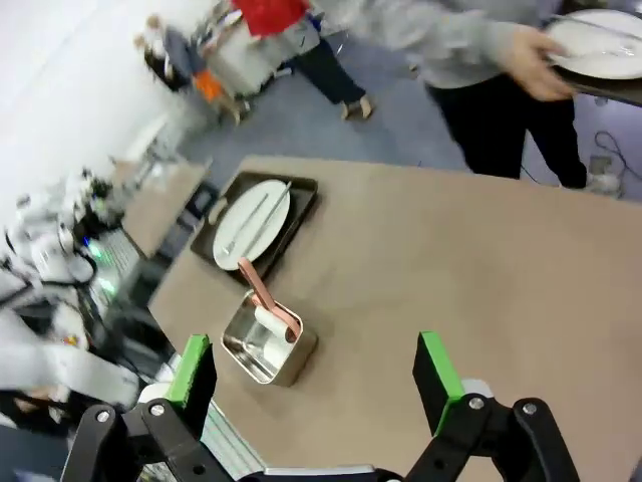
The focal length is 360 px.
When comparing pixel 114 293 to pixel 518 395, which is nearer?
pixel 518 395

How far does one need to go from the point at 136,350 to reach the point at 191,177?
3.387 ft

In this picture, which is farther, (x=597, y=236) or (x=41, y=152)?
(x=41, y=152)

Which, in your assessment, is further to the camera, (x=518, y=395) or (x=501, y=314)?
(x=501, y=314)

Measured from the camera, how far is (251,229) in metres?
0.874

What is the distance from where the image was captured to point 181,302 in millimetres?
925

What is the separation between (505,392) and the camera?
0.386m

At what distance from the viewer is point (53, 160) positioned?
2.999 m

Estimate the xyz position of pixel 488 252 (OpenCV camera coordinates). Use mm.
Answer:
(242, 6, 496)

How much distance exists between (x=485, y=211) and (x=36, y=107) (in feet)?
13.550

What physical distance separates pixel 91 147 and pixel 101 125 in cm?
26.4

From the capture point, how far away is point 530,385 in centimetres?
37.2

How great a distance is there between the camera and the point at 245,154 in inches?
123.23

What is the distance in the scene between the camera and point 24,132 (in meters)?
2.699

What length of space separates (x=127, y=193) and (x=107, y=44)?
186.7cm

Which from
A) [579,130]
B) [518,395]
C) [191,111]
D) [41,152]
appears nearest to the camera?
[518,395]

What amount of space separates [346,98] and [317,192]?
5.780 ft

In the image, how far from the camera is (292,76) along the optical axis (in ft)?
11.620

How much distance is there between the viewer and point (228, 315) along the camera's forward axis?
0.780 m

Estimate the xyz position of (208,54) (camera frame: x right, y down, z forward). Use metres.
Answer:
(-1.135, -1.933, 3.182)

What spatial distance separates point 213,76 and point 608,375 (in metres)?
3.927

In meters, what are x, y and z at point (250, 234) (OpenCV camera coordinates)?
(-0.171, -0.033, 0.865)

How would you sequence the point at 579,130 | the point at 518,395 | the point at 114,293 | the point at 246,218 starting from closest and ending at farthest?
1. the point at 518,395
2. the point at 246,218
3. the point at 579,130
4. the point at 114,293
